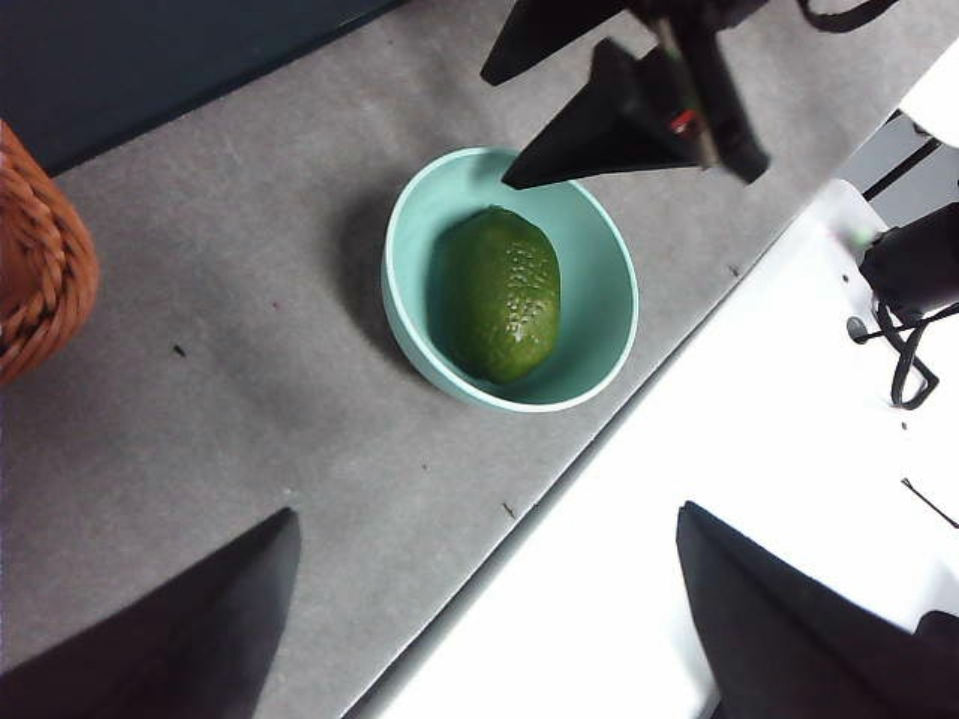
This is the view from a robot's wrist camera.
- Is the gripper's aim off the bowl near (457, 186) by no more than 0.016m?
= no
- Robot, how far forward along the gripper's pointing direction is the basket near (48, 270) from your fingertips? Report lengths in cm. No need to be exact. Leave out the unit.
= 10
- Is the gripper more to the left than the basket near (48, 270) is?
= no
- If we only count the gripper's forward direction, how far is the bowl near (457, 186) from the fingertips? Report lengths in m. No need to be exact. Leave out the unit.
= 0.22
